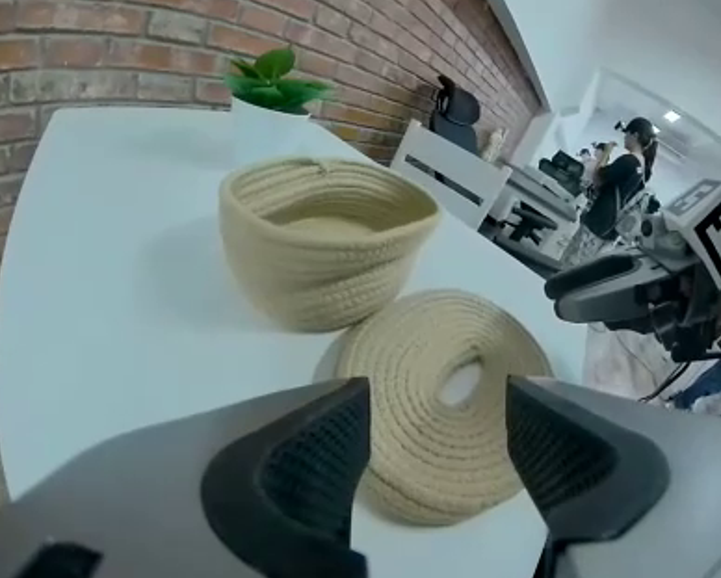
Of the surface at (x=530, y=344) and the surface at (x=270, y=320), which lies nearer to the camera? Return JSON.
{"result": "surface at (x=270, y=320)"}
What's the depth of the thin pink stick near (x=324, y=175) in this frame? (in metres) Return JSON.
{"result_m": null}
the depth at the surface at (x=409, y=350)? (in metres) Return JSON.
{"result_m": 0.221}
Where in the image do you see the lid, and how far from the camera (in metres)? Return JSON.
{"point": [439, 393], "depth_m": 0.206}
